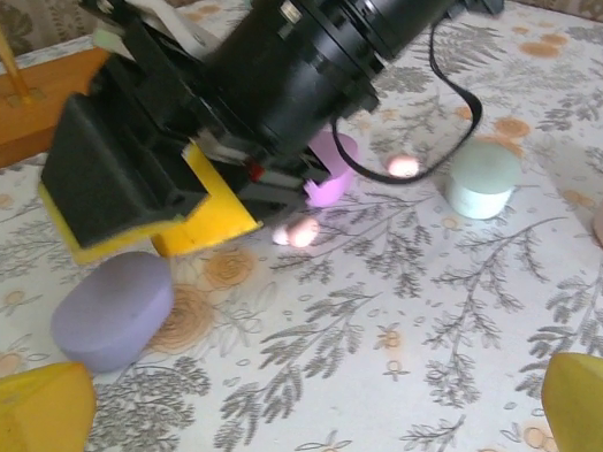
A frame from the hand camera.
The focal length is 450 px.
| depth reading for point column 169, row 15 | 7.8 in |
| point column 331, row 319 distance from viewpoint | 9.1 in |
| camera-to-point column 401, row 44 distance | 6.5 in |
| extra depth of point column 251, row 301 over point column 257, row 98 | 2.8 in |
